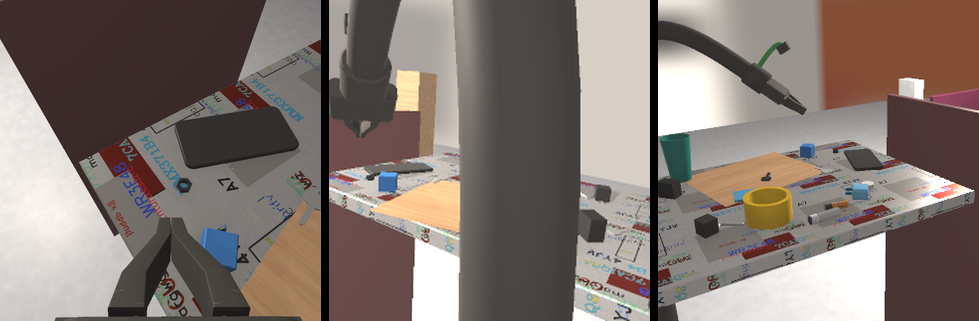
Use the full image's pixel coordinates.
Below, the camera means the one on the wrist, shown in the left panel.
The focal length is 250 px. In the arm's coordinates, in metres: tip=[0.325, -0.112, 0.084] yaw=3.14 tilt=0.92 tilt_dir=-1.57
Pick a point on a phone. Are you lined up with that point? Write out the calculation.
Phone: pixel (234, 137)
Spot straight below the gripper: (165, 261)
Gap right in the image ≈ 0.097 m
Gap up in the image ≈ 0.156 m
Image right, in the arm's axes = (cos(yaw), sin(yaw)) = (cos(3.14), sin(3.14)) = (-1.000, 0.002)
Image up, in the arm's axes = (-sin(yaw), cos(yaw)) = (-0.002, -1.000)
Move = gap right × image right + gap up × image up = 0.097 × (-1.000, 0.002) + 0.156 × (-0.002, -1.000) = (-0.097, -0.156) m
New position = tip + move = (0.325, -0.112) + (-0.097, -0.156) = (0.228, -0.268) m
Distance to move = √((-0.097)² + (-0.156)²) = 0.184 m
Lined up (within 0.02 m)? 0.184 ≥ 0.02, so no
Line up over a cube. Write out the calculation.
Cube: pixel (221, 246)
Spot straight below the gripper: (165, 261)
Gap right in the image ≈ 0.054 m
Gap up in the image ≈ 0.007 m
Image right, in the arm's axes = (cos(yaw), sin(yaw)) = (cos(3.14), sin(3.14)) = (-1.000, 0.002)
Image up, in the arm's axes = (-sin(yaw), cos(yaw)) = (-0.002, -1.000)
Move = gap right × image right + gap up × image up = 0.054 × (-1.000, 0.002) + 0.007 × (-0.002, -1.000) = (-0.054, -0.007) m
New position = tip + move = (0.325, -0.112) + (-0.054, -0.007) = (0.271, -0.119) m
Distance to move = √((-0.054)² + (-0.007)²) = 0.054 m
Already lined up (within 0.02 m)? 0.054 ≥ 0.02, so no
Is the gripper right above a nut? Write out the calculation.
Nut: pixel (184, 181)
Spot straight below the gripper: (165, 261)
Gap right in the image ≈ 0.026 m
Gap up in the image ≈ 0.091 m
Image right, in the arm's axes = (cos(yaw), sin(yaw)) = (cos(3.14), sin(3.14)) = (-1.000, 0.002)
Image up, in the arm's axes = (-sin(yaw), cos(yaw)) = (-0.002, -1.000)
Move = gap right × image right + gap up × image up = 0.026 × (-1.000, 0.002) + 0.091 × (-0.002, -1.000) = (-0.026, -0.091) m
New position = tip + move = (0.325, -0.112) + (-0.026, -0.091) = (0.299, -0.203) m
Distance to move = √((-0.026)² + (-0.091)²) = 0.095 m
Lined up (within 0.02 m)? 0.095 ≥ 0.02, so no
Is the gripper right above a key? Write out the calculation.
Key: pixel (311, 203)
Spot straight below the gripper: (165, 261)
Gap right in the image ≈ 0.176 m
Gap up in the image ≈ 0.063 m
Image right, in the arm's axes = (cos(yaw), sin(yaw)) = (cos(3.14), sin(3.14)) = (-1.000, 0.002)
Image up, in the arm's axes = (-sin(yaw), cos(yaw)) = (-0.002, -1.000)
Move = gap right × image right + gap up × image up = 0.176 × (-1.000, 0.002) + 0.063 × (-0.002, -1.000) = (-0.176, -0.063) m
New position = tip + move = (0.325, -0.112) + (-0.176, -0.063) = (0.149, -0.175) m
Distance to move = √((-0.176)² + (-0.063)²) = 0.187 m
Lined up (within 0.02 m)? 0.187 ≥ 0.02, so no
